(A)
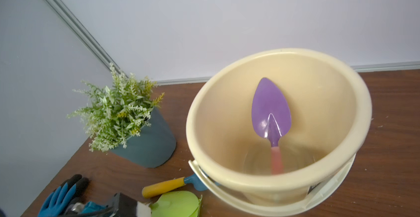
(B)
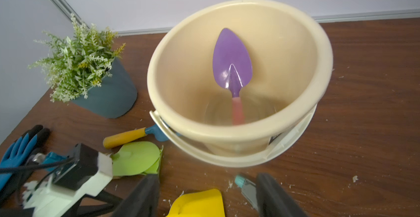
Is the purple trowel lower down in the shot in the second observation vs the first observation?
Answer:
no
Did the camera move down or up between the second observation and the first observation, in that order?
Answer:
up
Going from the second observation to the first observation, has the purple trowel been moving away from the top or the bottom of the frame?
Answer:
the top
